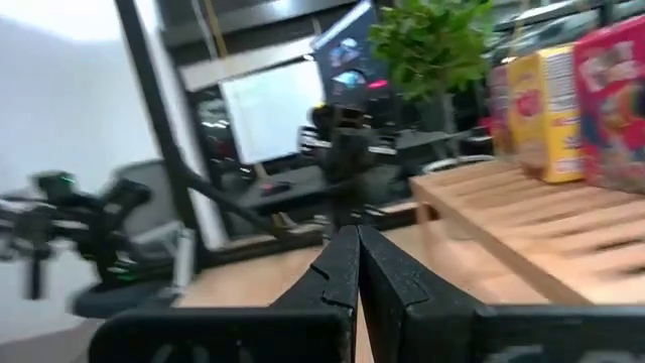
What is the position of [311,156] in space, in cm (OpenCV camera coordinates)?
(-3.0, -4.7, 59.2)

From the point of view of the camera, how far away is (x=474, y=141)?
2.338m

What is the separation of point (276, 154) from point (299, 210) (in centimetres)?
242.6

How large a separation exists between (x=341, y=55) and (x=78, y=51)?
1950mm

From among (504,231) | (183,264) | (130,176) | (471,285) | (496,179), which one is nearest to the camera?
(504,231)

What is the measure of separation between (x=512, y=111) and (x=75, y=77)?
2.649 meters

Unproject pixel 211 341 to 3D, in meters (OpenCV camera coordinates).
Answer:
(-0.013, 0.017, 0.035)

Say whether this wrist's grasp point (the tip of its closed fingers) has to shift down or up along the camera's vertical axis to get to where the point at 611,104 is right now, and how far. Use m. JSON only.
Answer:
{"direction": "up", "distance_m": 0.078}

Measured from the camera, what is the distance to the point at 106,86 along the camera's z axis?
88.87 inches

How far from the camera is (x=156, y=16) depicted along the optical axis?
131.23 inches

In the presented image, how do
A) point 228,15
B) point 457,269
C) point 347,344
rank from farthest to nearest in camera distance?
1. point 228,15
2. point 457,269
3. point 347,344

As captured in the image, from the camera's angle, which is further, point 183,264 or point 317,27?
point 317,27

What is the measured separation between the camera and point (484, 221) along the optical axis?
0.262 m

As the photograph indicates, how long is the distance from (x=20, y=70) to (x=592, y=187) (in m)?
2.748

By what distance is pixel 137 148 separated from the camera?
2383 millimetres

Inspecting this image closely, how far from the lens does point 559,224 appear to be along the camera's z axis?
22.7 cm

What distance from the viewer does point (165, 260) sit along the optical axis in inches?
33.00

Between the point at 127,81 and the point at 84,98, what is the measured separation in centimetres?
30.8

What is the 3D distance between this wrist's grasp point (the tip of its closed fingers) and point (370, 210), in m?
0.703

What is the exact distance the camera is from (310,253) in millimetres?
739

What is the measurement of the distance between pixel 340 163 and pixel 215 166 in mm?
3334

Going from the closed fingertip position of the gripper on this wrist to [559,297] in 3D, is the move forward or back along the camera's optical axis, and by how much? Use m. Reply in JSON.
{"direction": "forward", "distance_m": 0.061}

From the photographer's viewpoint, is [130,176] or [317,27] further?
[317,27]

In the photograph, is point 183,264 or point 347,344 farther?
point 183,264

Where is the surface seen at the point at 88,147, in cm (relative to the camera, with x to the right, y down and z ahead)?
(-160.9, -23.4, 216.7)

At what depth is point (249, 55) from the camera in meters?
3.328

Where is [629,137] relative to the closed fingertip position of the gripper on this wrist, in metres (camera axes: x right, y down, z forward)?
(0.209, -0.051, 0.128)
